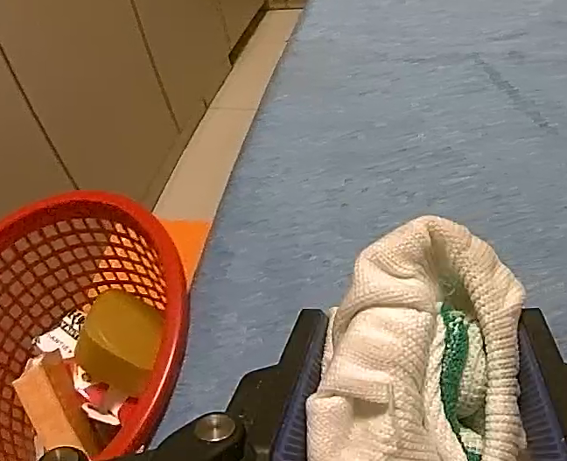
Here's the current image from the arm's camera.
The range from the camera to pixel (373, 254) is 11.0 centimeters.
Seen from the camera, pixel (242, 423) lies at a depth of 8.4 centimeters.
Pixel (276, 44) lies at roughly 174.0 centimeters from the camera.
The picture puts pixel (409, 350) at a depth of 9.6 centimeters.
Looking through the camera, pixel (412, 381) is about 9.4 centimeters away.
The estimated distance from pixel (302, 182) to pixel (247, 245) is 5.2 centimeters.
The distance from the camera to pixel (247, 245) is 29.1 centimeters.
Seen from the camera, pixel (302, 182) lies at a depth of 31.3 centimeters.
